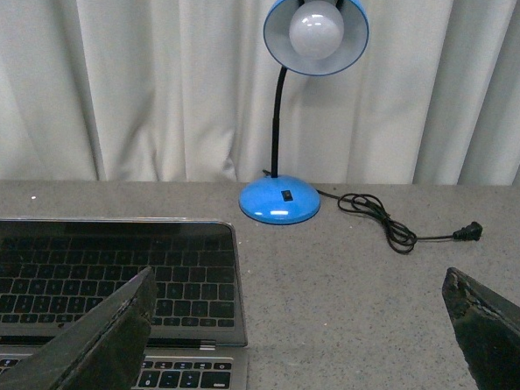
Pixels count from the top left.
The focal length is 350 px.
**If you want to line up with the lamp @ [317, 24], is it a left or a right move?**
right

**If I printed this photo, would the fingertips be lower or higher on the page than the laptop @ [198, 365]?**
higher

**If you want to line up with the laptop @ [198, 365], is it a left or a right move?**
left

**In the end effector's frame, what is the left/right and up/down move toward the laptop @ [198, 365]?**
7.3 cm left and 24.2 cm down

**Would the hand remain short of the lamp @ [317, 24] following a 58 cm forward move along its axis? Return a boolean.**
false

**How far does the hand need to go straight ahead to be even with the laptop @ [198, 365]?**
13.6 cm

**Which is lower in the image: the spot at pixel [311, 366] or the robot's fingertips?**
the spot at pixel [311, 366]

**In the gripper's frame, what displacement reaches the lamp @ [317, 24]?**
4.7 cm right, 4.5 cm up and 32.9 cm forward

